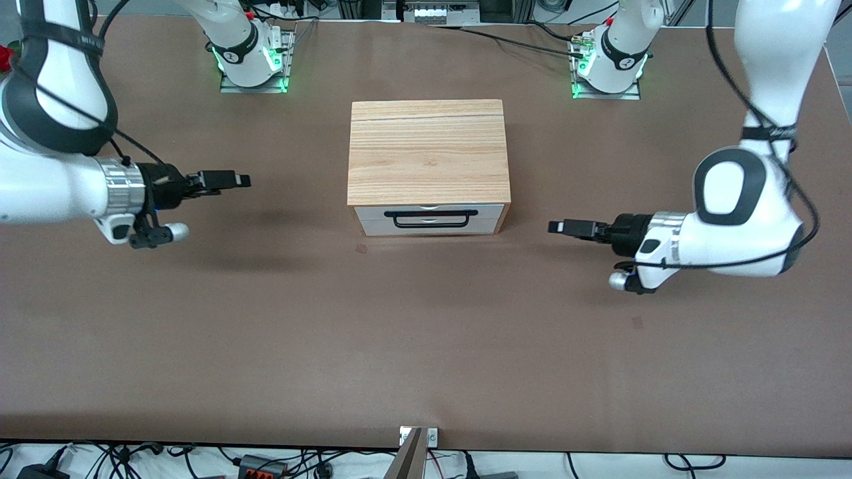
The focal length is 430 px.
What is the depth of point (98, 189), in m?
0.582
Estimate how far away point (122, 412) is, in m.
0.985
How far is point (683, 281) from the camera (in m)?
1.080
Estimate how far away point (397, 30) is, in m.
1.323
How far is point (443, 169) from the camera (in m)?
0.941
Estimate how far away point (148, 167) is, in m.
0.651
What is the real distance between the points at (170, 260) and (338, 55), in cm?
75.0
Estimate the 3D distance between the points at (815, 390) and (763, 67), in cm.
82.1
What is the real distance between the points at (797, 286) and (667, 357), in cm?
38.9
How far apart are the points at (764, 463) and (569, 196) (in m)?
0.735
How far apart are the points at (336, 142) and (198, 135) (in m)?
0.392
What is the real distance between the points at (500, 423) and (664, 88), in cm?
104.5
